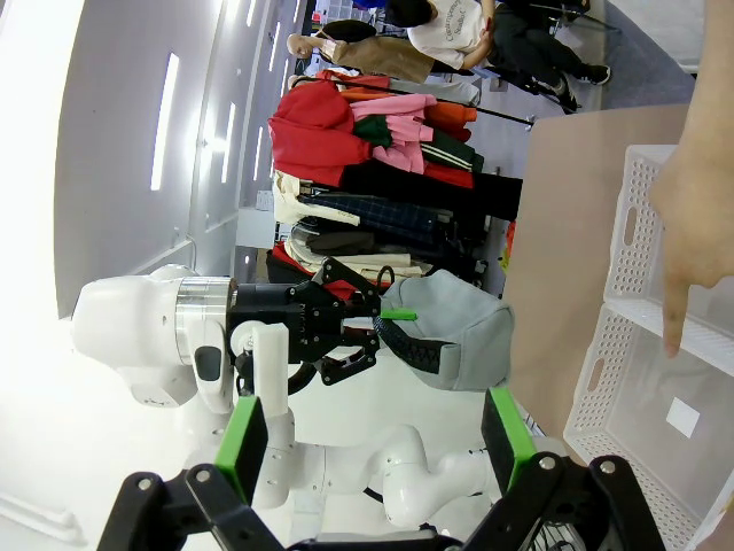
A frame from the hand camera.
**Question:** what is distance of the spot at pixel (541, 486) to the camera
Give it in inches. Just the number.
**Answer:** 3

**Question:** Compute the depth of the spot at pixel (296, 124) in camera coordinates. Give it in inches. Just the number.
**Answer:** 66

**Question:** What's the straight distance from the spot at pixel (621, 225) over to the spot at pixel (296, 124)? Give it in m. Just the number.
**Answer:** 1.49

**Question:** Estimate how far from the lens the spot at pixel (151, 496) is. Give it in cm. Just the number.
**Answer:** 8

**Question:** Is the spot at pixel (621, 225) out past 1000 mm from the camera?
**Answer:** No

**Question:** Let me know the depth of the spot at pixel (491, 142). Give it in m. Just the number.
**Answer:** 2.71

